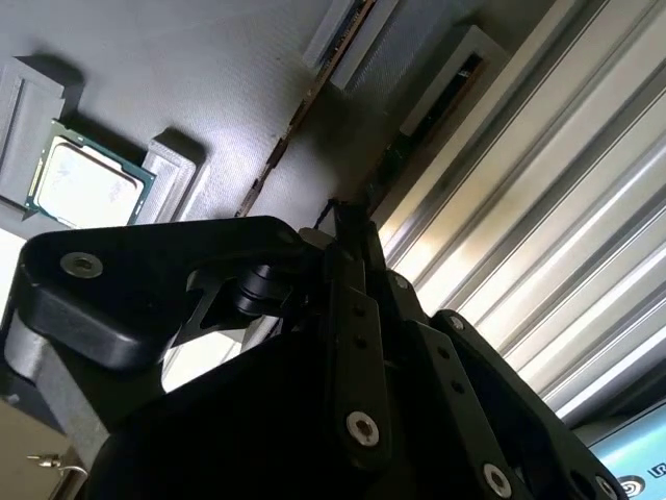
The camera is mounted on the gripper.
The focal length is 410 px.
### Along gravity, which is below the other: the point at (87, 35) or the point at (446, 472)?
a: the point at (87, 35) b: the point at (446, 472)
a

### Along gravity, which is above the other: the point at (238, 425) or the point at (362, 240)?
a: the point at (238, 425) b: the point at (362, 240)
a

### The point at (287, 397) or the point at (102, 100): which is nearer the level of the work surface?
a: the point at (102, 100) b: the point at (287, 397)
a

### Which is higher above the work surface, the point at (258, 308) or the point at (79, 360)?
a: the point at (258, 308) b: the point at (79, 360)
b

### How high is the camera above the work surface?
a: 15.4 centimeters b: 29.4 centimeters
a

